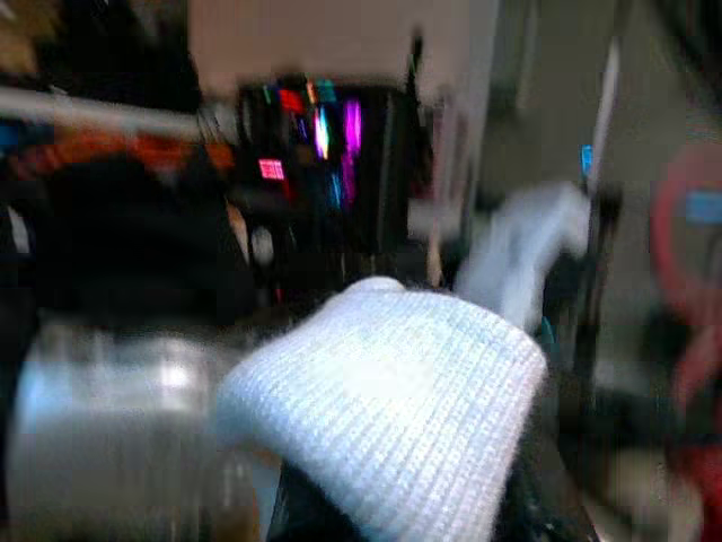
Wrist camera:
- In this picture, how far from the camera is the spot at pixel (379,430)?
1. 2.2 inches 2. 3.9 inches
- 1. 2.2 inches
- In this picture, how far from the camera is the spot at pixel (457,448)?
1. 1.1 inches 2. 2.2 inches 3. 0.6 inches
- 2. 2.2 inches
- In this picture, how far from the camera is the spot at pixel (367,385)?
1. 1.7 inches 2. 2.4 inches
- 2. 2.4 inches
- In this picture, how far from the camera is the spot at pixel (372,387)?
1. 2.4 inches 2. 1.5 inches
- 1. 2.4 inches
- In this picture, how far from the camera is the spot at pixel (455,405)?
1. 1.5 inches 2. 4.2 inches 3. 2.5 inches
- 3. 2.5 inches
